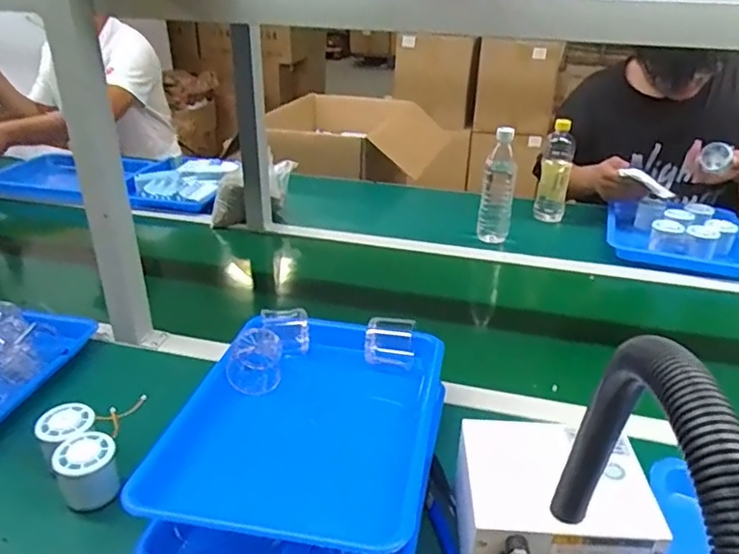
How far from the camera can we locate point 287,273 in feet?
4.252

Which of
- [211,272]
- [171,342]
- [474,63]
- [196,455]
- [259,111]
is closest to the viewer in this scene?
[196,455]

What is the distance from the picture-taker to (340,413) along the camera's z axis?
27.63 inches

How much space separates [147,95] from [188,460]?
1360 mm

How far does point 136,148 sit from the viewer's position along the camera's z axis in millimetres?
1817

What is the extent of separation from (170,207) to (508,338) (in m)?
0.776

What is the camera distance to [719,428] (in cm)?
26.2

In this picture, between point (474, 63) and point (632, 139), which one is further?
point (474, 63)

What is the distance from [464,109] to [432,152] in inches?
47.03

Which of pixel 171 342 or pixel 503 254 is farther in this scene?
pixel 503 254

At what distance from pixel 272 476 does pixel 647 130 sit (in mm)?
1188

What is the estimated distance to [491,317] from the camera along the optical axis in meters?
1.263

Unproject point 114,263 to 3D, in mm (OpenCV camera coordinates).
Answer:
(-347, -19, 809)

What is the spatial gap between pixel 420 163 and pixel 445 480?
44.19 inches

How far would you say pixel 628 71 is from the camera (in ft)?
4.516

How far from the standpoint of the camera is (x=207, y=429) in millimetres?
606

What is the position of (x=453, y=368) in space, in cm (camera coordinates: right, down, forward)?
(17.9, 19.3, 126.0)

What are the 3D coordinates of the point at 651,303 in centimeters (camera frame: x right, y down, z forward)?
(69.8, 6.6, 147.1)

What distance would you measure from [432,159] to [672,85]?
2.115ft

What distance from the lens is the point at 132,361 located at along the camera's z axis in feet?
2.741

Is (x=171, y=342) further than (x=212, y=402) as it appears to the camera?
Yes

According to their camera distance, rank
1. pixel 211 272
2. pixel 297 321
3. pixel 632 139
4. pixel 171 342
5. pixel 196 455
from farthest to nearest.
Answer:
pixel 211 272, pixel 632 139, pixel 171 342, pixel 297 321, pixel 196 455

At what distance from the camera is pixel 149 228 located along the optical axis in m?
1.300
